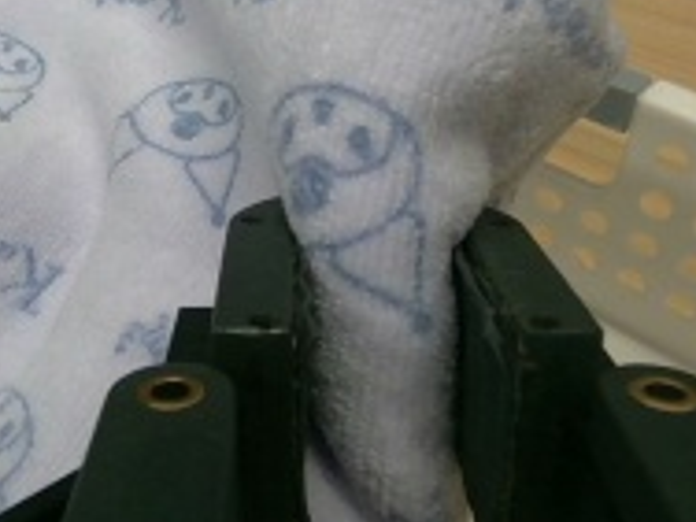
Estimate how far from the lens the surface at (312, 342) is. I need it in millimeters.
~91 millimeters
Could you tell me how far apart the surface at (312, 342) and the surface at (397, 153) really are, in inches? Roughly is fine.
~1 inch
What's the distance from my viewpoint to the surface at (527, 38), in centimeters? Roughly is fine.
~9 centimeters
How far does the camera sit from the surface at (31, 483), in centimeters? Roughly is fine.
~9 centimeters
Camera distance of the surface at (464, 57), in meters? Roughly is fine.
~0.09 meters
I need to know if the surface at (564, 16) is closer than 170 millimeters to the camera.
Yes
